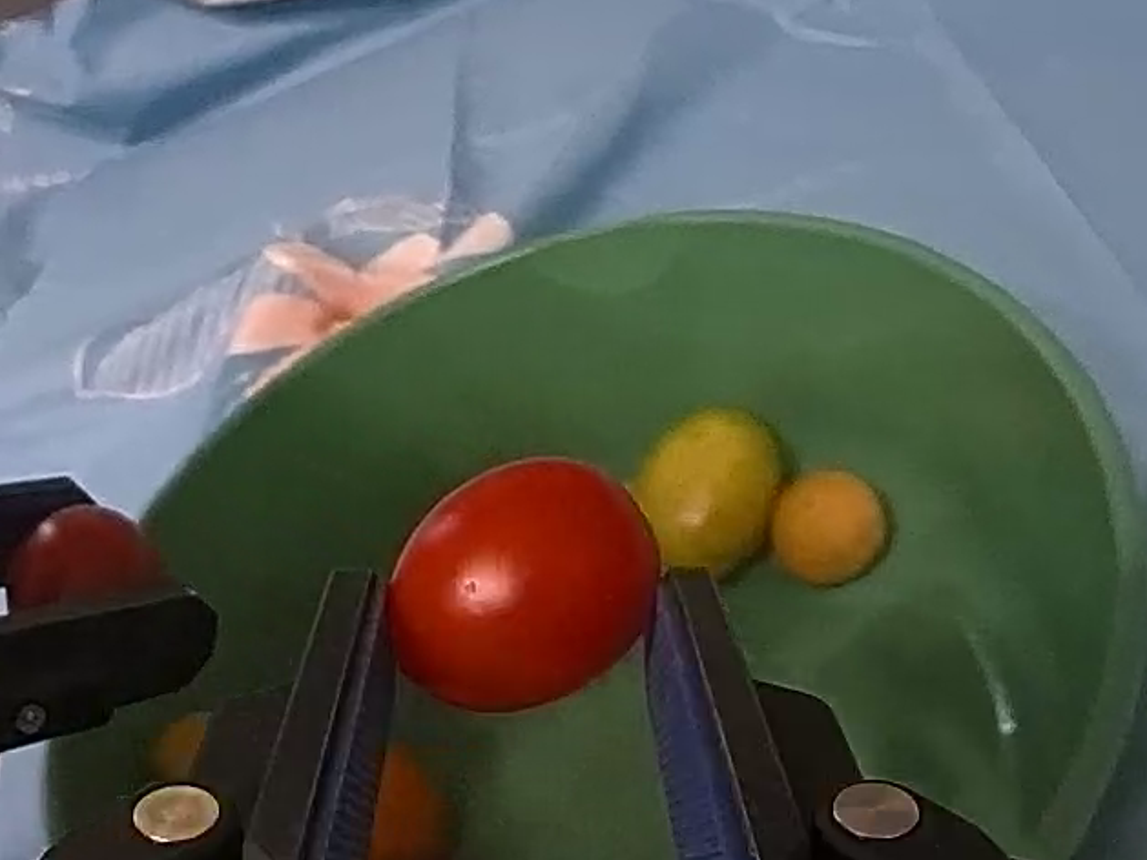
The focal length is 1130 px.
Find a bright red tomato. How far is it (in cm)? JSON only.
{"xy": [524, 582], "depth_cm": 11.0}
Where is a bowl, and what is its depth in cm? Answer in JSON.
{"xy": [1000, 374], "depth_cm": 19.8}
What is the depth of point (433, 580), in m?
0.113
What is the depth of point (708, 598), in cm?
11.0
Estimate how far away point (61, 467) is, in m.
0.407
